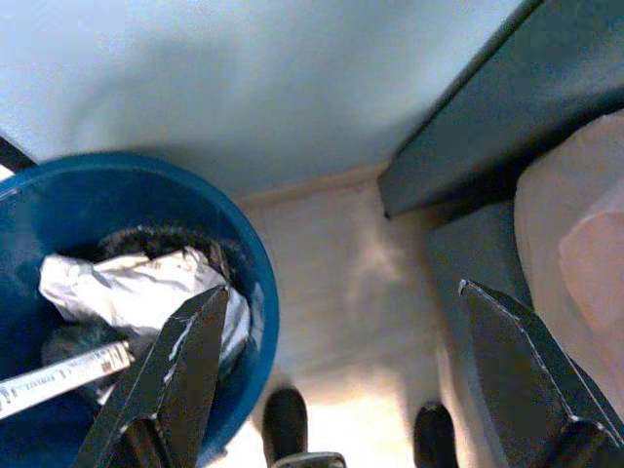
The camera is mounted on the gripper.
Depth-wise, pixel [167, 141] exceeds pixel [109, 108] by 61 millimetres.
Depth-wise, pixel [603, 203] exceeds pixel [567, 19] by 51 millimetres.
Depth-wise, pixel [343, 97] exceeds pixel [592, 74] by 76 millimetres.
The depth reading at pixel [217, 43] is 258 millimetres.
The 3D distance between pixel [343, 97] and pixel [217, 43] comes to 149 millimetres.
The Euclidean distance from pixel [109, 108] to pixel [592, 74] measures 365 millimetres.
